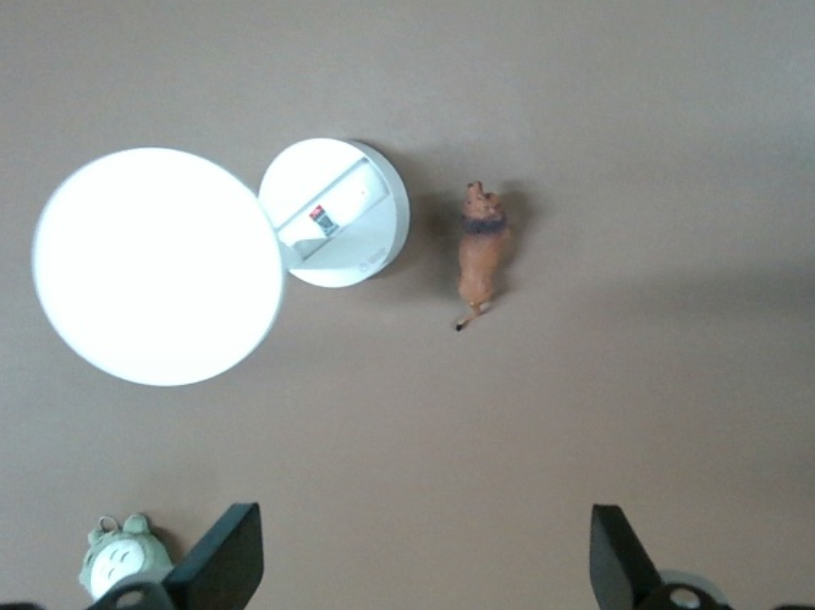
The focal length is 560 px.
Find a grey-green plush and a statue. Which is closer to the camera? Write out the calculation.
Grey-green plush: pixel (121, 555), depth: about 58.6 cm
Statue: pixel (481, 253), depth: about 40.3 cm
Compare the depths: 40.3 < 58.6
Answer: statue
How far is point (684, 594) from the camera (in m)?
0.10
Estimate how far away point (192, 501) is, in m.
0.61
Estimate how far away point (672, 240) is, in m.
0.43
